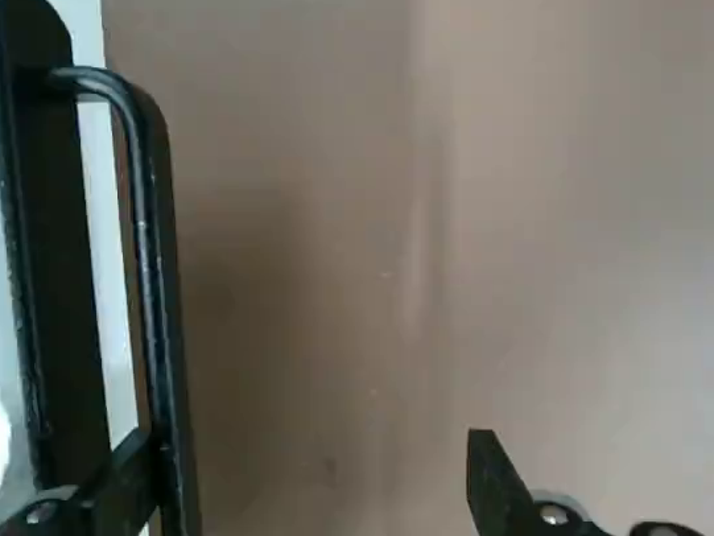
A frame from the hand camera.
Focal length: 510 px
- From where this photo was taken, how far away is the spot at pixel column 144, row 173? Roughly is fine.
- 0.13 meters.
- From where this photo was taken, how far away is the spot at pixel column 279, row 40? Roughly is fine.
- 0.27 meters.
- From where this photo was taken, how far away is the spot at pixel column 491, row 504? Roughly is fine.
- 0.11 meters.
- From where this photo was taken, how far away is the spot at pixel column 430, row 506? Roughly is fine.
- 0.29 meters.
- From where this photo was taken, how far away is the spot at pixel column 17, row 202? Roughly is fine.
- 0.19 meters.
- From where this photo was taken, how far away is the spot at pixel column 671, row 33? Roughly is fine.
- 0.26 meters.
